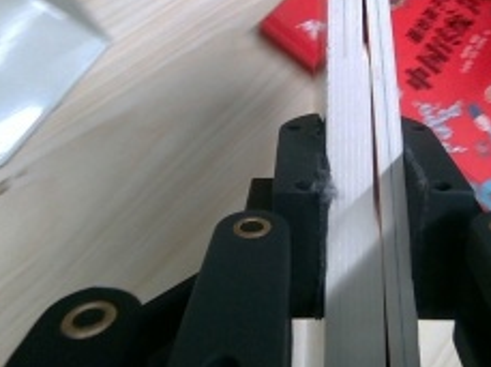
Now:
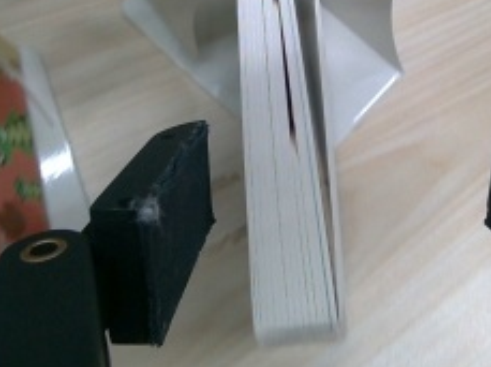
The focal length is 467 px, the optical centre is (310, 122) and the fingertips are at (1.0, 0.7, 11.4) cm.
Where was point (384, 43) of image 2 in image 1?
[77, 12]
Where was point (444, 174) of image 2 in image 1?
[160, 139]
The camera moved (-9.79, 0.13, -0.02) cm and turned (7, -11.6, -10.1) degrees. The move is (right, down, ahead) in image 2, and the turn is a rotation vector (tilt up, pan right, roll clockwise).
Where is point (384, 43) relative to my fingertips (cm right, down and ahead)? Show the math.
In image 1: (77, 12)
Lens distortion: small
With the camera's turn undone = (77, 12) rotated by (-7, 11.6, 10.1) degrees = (205, 49)
Disparity in x = 205 - 384 = -179 px
Pixels from centre = 205 - 310 = -105 px
Depth = (focal length * move right - pixels from centre * move ahead) / disparity = (467 * (-9.79) - (-105) * (-0.02)) / (-179) = (-4571.93 - 2.1) / (-179) = -4574.03 / (-179) = 25.6 cm
Right of the camera = (x - centre x) * depth / focal length = (384 - 310) * 25.6 / 467 = 4.1 cm
Down from the camera = (y - centre y) * depth / focal length = (43 - 122) * 25.6 / 467 = -4.3 cm
Offset = (right, down, depth) - fingertips = (4.1, -4.3, 25.6) - (1.0, 0.7, 11.4) = (3.1, -5.0, 14.2) cm
Between the fingers? no
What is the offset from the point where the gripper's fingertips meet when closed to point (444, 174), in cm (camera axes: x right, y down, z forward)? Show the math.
In image 1: (160, 139)
Lens distortion: small
With the camera's turn undone = (160, 139) rotated by (-7, 11.6, 10.1) degrees = (252, 177)
Disparity in x = 252 - 444 = -192 px
Pixels from centre = 252 - 310 = -58 px
Depth = (focal length * move right - pixels from centre * move ahead) / disparity = (467 * (-9.79) - (-58) * (-0.02)) / (-192) = (-4571.93 - 1.16) / (-192) = -4573.09 / (-192) = 23.8 cm
Right of the camera = (x - centre x) * depth / focal length = (444 - 310) * 23.8 / 467 = 6.8 cm
Down from the camera = (y - centre y) * depth / focal length = (174 - 122) * 23.8 / 467 = 2.7 cm
Offset = (right, down, depth) - fingertips = (6.8, 2.7, 23.8) - (1.0, 0.7, 11.4) = (5.8, 2.0, 12.4) cm
Between the fingers? no
